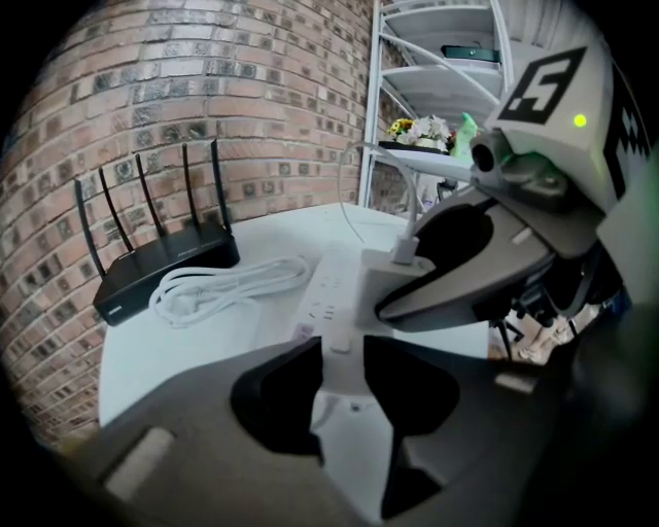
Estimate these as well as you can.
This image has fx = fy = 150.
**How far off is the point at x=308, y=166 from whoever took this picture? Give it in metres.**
0.507

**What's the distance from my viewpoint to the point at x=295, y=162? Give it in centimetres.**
46.3

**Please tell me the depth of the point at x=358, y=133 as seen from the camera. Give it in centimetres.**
59.4

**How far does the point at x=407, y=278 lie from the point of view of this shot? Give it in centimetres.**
8.7

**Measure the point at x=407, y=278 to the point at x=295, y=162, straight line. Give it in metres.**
0.544

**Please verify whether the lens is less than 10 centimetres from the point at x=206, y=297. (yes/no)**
no

